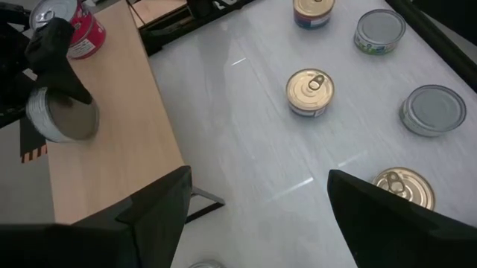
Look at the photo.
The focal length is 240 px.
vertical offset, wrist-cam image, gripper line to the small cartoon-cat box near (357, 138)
There isn't a small cartoon-cat box in this view.
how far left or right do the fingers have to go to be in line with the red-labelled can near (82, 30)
Left by 26.5 cm.
